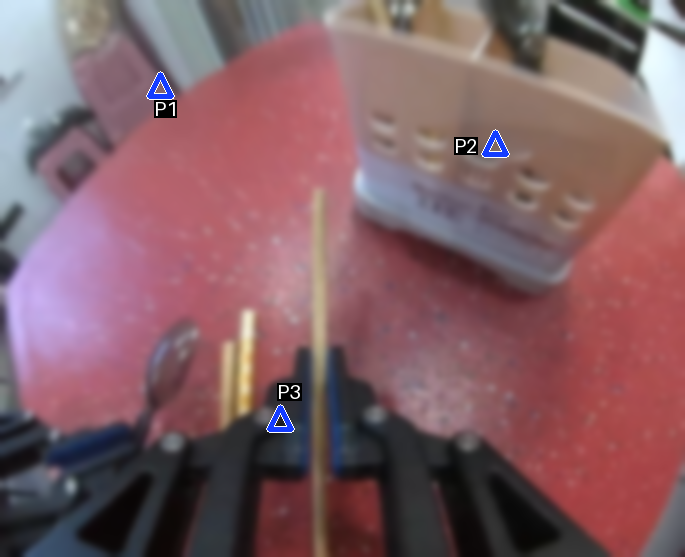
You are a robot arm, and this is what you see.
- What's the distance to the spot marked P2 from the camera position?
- 109 mm
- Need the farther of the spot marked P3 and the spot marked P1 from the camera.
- the spot marked P1
